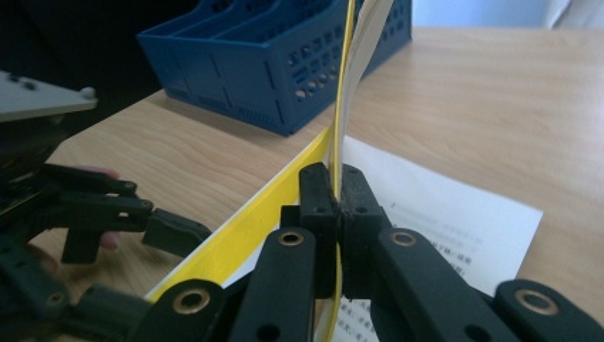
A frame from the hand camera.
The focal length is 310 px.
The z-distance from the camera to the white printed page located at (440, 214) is 20 cm.
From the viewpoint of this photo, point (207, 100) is 37 cm away.
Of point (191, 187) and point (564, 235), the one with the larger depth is point (191, 187).
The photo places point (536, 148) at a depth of 22 cm.
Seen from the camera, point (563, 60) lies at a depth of 31 cm.
